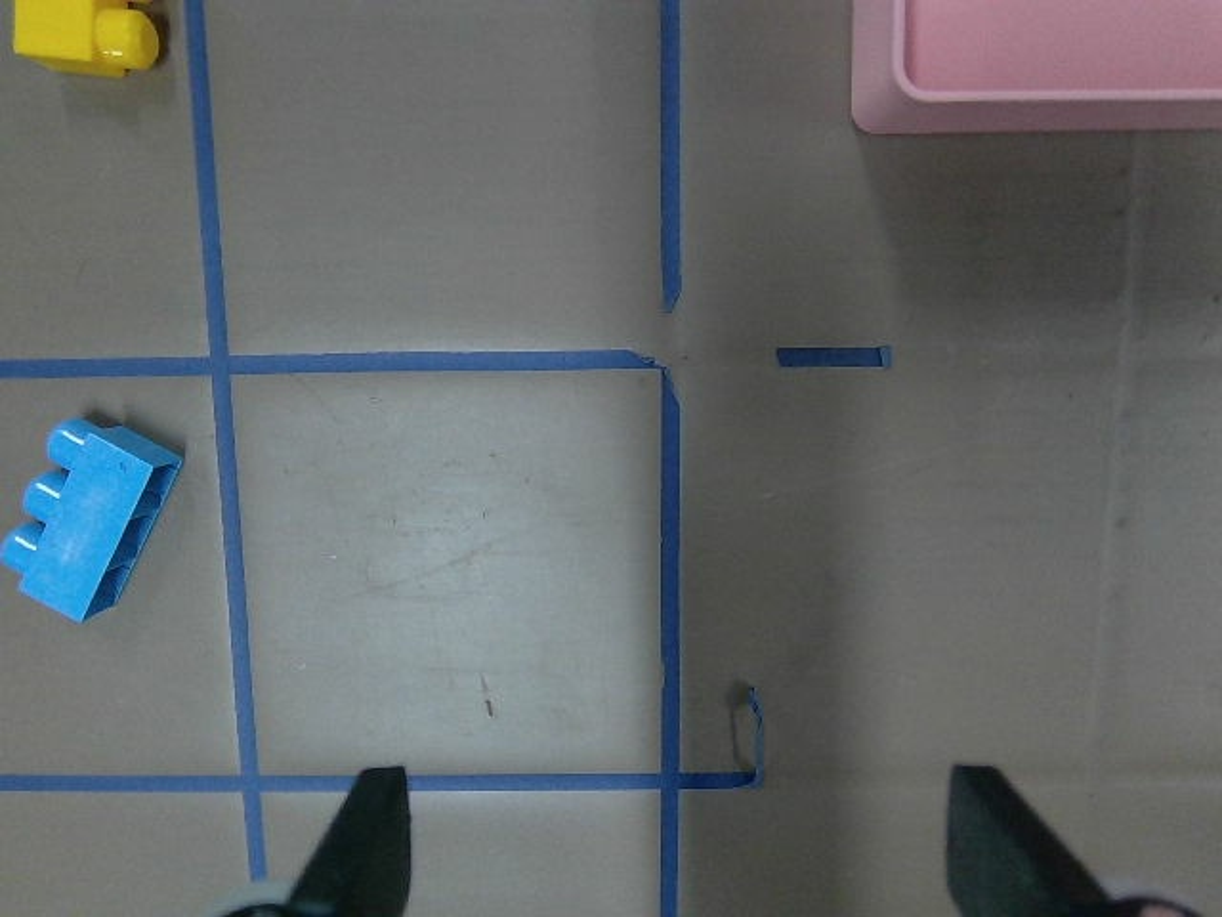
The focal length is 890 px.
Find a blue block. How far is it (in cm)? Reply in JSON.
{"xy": [86, 520], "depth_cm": 46.6}
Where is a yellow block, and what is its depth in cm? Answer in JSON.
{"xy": [77, 33], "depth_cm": 42.6}
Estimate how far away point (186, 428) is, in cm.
48.9
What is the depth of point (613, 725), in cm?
52.1
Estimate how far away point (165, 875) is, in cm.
54.6
